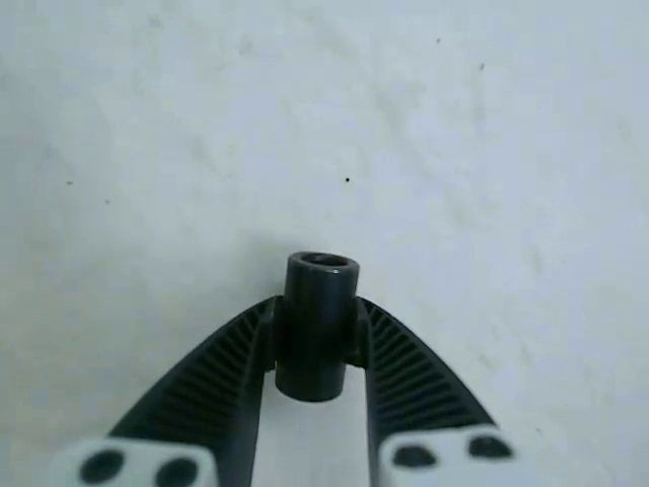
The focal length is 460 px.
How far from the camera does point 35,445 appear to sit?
12.8 cm

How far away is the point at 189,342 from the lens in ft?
0.426

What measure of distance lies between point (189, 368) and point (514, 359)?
3.69 inches

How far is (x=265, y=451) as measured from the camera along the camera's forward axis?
13.4 centimetres

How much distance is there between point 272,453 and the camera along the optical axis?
0.440 ft

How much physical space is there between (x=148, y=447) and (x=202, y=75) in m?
0.097

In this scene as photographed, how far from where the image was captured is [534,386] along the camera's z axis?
138 millimetres

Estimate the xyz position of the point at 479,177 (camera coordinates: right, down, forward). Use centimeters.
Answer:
(4.2, -2.0, 13.5)

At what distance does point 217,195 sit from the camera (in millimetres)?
130

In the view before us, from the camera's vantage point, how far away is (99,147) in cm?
12.7

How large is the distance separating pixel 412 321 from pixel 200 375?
0.064 meters

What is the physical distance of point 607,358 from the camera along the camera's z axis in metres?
0.140

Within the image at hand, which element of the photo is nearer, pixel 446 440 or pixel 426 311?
pixel 446 440

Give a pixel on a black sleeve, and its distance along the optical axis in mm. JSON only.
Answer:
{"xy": [316, 323], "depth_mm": 114}

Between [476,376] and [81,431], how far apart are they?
0.374ft

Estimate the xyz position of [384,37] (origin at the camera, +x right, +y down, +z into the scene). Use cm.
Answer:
(1.4, -5.9, 13.2)

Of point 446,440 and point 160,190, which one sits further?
point 160,190
